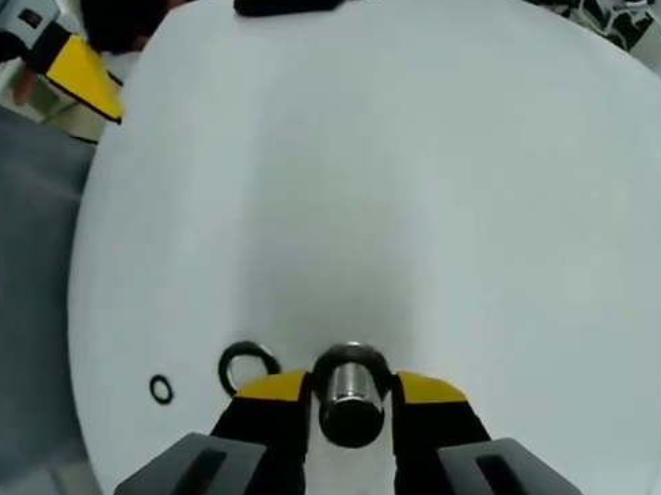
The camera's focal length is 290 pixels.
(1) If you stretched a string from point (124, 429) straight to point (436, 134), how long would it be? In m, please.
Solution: 0.286 metres
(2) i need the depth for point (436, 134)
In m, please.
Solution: 0.162 metres
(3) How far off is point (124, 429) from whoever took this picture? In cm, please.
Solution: 12.9 centimetres
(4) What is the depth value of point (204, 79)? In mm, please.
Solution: 189 millimetres
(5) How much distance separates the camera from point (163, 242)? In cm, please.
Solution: 15.7 centimetres
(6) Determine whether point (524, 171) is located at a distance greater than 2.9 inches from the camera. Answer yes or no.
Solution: Yes
